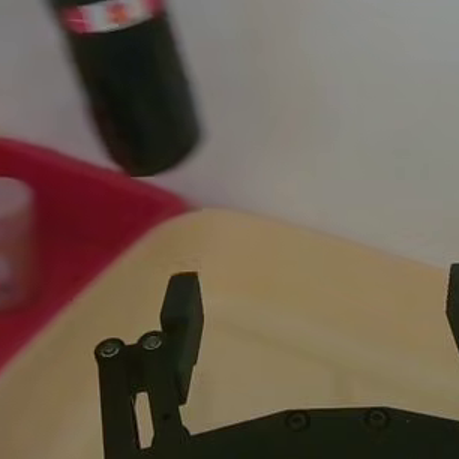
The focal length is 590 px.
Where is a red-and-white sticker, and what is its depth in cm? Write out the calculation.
Location: (137, 6)
Edge pixels: (66, 26), (161, 0)
Span in the image = √((161 − 66)² + (26 − 0)²) = 98 px
Physical span ≈ 3.6 cm
Distance = focal length × physical span ÷ span in the image = 590 × 3.6 ÷ 98 = 21.7 cm
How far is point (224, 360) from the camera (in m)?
0.391
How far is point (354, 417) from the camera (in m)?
0.111
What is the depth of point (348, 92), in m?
0.360
